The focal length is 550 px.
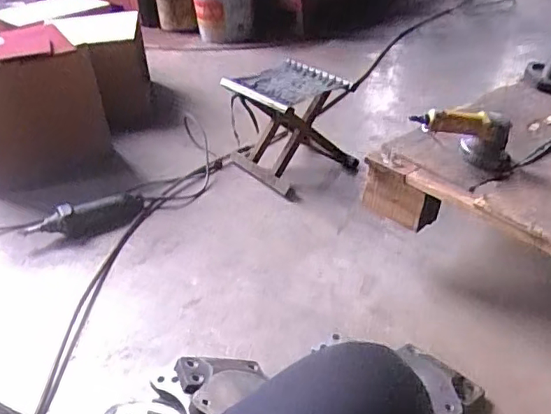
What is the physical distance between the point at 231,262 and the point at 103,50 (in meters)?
1.286

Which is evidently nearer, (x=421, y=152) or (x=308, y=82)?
(x=421, y=152)

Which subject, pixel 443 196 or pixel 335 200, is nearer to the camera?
pixel 443 196

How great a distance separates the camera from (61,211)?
1.336 m

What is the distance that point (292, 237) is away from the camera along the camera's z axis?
4.337 feet

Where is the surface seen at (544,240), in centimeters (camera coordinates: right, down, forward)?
(42.0, 5.2, 86.7)

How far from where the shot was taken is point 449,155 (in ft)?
3.650

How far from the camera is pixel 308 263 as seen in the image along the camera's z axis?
1172mm

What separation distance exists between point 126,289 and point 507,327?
75.3 cm

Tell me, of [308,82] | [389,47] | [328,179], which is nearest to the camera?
[308,82]

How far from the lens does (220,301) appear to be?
3.678ft

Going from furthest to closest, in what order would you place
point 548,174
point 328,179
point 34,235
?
1. point 328,179
2. point 34,235
3. point 548,174

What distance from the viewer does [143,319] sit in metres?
1.072

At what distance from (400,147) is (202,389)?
0.653m

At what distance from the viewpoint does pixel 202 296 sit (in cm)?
113.9

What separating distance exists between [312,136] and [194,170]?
347 mm

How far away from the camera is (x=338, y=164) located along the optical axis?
1.596 meters

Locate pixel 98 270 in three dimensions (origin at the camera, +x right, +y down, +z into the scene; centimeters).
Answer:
(-40.6, 14.7, 127.0)

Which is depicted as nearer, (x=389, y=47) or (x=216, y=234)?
(x=216, y=234)

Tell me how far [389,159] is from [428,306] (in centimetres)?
28.6

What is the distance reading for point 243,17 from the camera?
9.029 feet

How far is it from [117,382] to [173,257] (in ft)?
1.167

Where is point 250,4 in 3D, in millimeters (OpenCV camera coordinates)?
(-124, -1010, 2766)
